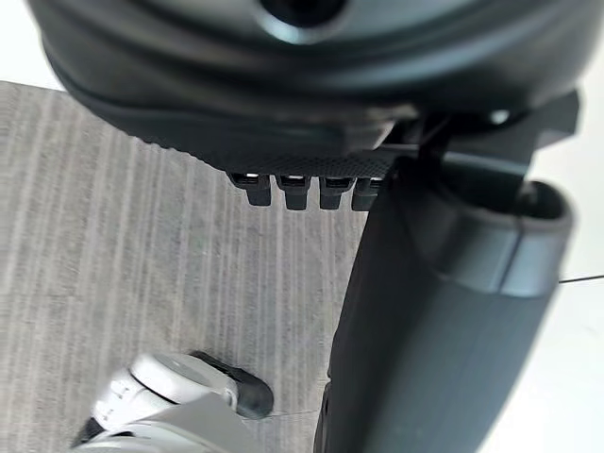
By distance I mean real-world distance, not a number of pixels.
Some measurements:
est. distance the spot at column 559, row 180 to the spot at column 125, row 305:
73cm.
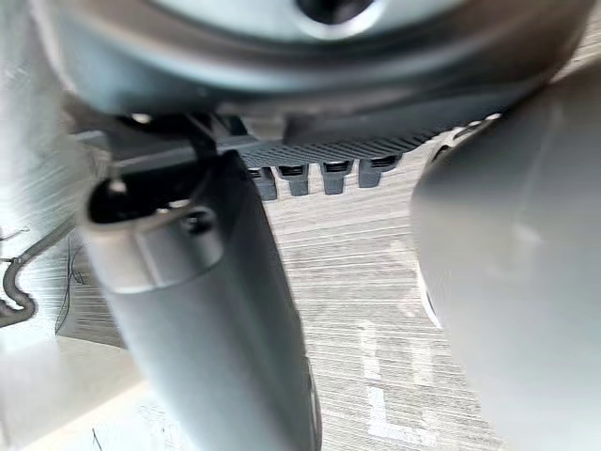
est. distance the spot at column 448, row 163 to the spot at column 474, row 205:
2cm.
